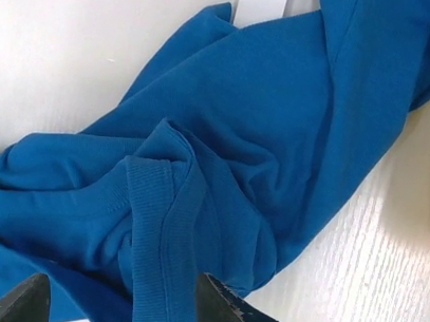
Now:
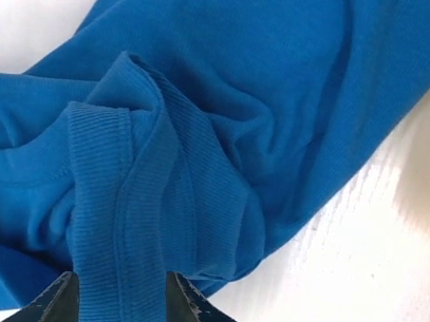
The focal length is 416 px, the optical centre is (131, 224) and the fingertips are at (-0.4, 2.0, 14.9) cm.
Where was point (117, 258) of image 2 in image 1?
[163, 269]
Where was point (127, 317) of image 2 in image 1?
[171, 313]
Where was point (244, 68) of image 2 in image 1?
[254, 125]
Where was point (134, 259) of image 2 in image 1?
[176, 269]
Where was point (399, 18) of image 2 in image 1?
[370, 86]
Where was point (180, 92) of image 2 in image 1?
[205, 145]
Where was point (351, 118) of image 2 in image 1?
[338, 161]
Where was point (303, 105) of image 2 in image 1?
[301, 151]
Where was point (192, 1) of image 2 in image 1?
[213, 79]
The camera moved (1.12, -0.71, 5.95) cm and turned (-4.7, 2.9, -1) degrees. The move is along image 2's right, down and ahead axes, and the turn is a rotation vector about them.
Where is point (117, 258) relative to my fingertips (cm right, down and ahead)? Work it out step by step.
Match in image 1: (163, 269)
Lens distortion: small
With the camera's turn undone = (163, 269) rotated by (4.7, -2.9, 1) degrees = (141, 235)
Parallax in x = 141 - 117 = 24 px
Pixels from centre = 141 - 131 = 10 px
Depth = (focal length · move right - pixels from centre · move ahead) / parallax = (416 · 1.12 - 10 · 5.95) / 24 = (465.92 - 59.5) / 24 = 406.42 / 24 = 16.9 cm
Right of the camera = (x - centre x) · depth / focal length = (117 - 131) · 16.9 / 416 = -0.6 cm
Down from the camera = (y - centre y) · depth / focal length = (258 - 224) · 16.9 / 416 = 1.4 cm
From the fingertips = (right, down, depth) - fingertips = (-0.6, 1.4, 16.9) - (-0.4, 2.0, 14.9) = (-0.2, -0.6, 2.0) cm
If I closed now, would that point be between the fingertips? no
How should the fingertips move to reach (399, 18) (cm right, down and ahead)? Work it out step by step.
Match in image 1: (370, 86)
Lens distortion: small
With the camera's turn undone = (370, 86) rotated by (4.7, -2.9, 1) degrees = (352, 56)
Parallax in x = 352 - 399 = -47 px
Pixels from centre = 352 - 131 = 221 px
Depth = (focal length · move right - pixels from centre · move ahead) / parallax = (416 · 1.12 - 221 · 5.95) / (-47) = (465.92 - 1314.95) / (-47) = -849.03 / (-47) = 18.1 cm
Right of the camera ≈ 11.9 cm
Down from the camera ≈ -9.2 cm
From the fingertips = (right, down, depth) - fingertips = (11.9, -9.2, 18.1) - (-0.4, 2.0, 14.9) = (12.3, -11.2, 3.2) cm
If I closed now, would that point be between the fingertips? no
